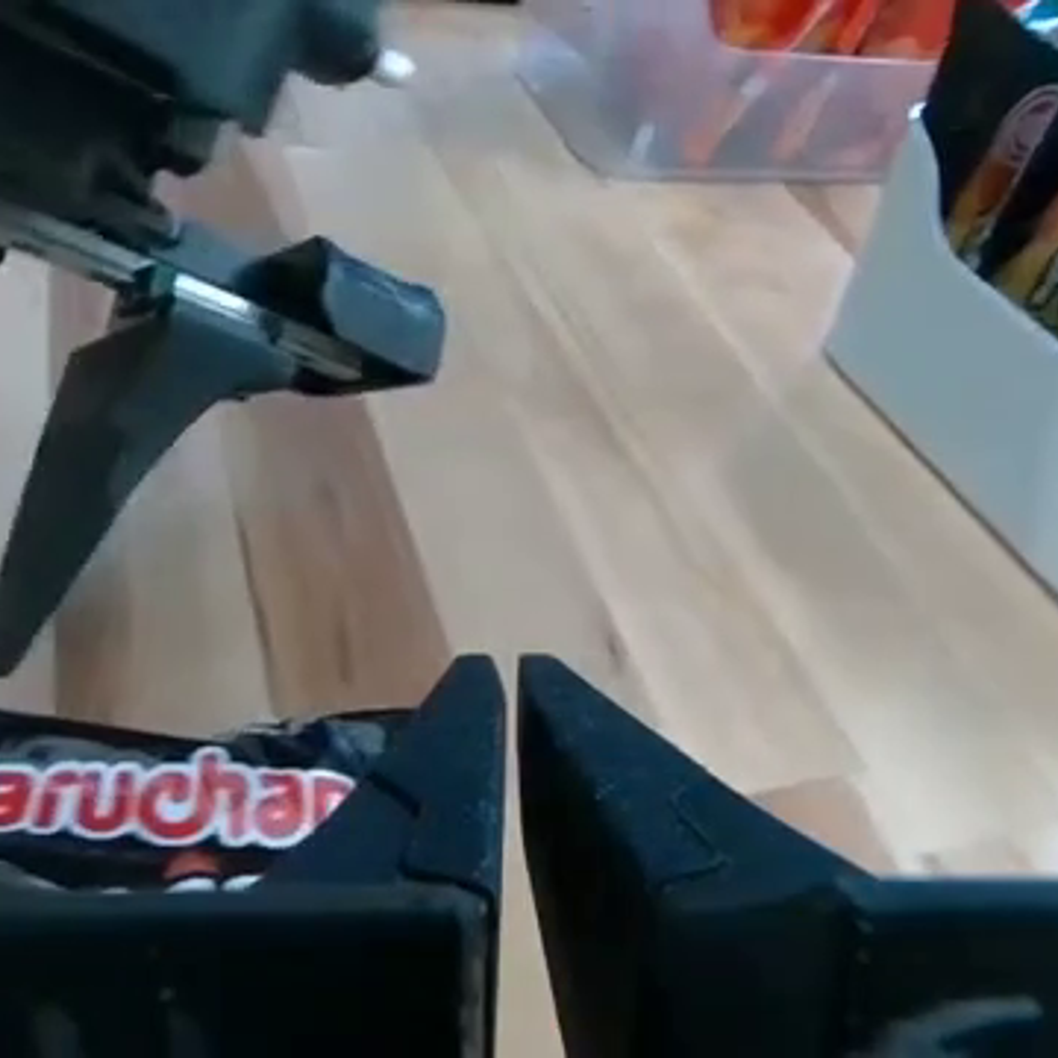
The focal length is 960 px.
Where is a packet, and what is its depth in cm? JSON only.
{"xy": [1000, 77], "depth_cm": 26.6}
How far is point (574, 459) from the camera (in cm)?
27.9
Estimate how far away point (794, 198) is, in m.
0.423
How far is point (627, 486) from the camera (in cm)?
27.5
